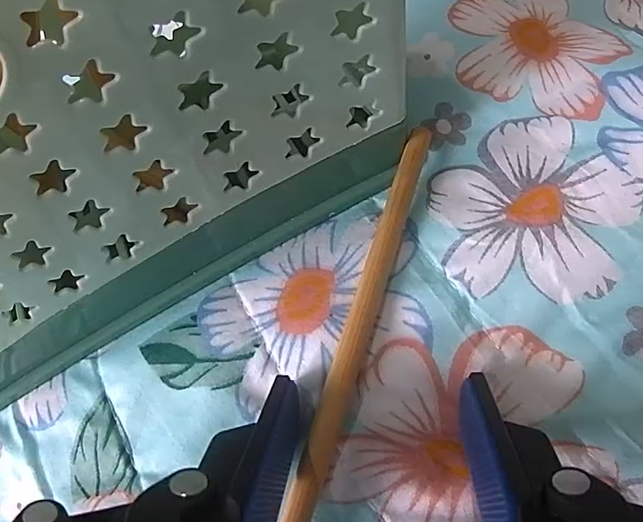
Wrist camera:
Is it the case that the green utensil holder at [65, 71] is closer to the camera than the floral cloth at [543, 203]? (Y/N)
Y
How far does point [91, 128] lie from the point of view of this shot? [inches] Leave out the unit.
4
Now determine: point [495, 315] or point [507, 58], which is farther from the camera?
point [507, 58]
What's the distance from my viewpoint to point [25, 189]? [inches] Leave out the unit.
4
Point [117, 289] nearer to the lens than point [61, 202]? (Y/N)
N
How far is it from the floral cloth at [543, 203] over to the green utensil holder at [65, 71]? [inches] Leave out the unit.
5
